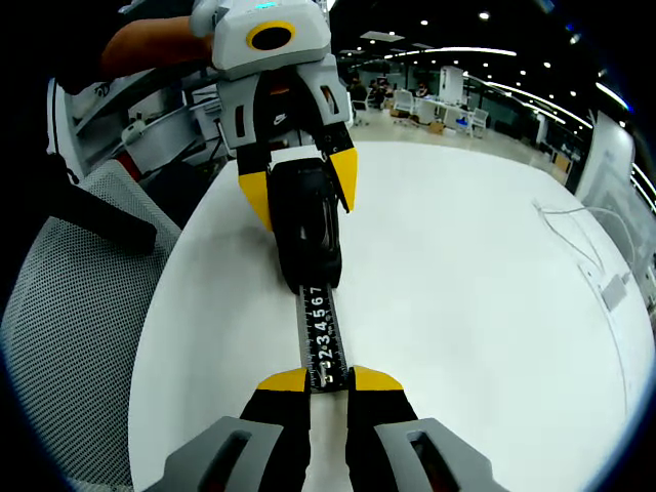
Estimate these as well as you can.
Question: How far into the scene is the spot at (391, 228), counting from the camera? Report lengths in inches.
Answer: 8.6 inches

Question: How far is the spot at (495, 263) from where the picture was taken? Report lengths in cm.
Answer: 18.0 centimeters

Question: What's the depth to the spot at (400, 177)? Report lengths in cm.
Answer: 30.5 centimeters

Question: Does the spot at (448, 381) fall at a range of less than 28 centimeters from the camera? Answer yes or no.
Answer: yes

